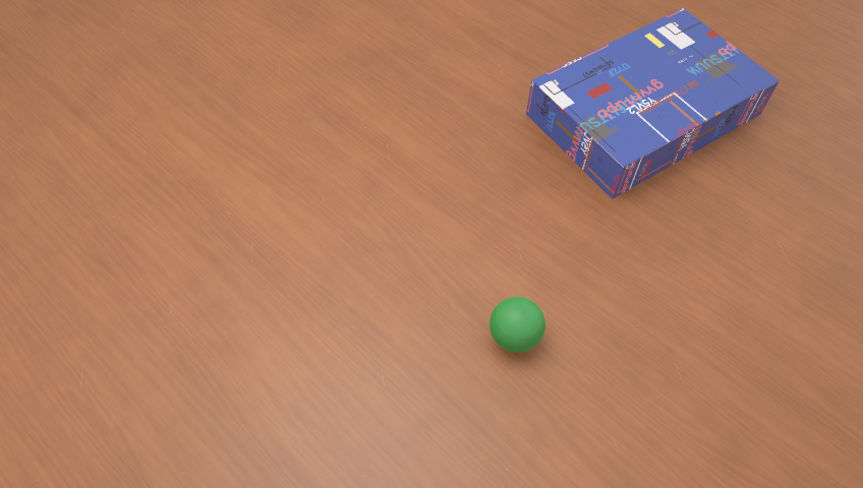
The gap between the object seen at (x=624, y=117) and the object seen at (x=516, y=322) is 5.4 in.
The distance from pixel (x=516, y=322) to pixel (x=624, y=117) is 8.5 in.
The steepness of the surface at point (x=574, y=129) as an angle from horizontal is 89°.
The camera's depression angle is 56°.
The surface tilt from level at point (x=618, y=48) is 0°.
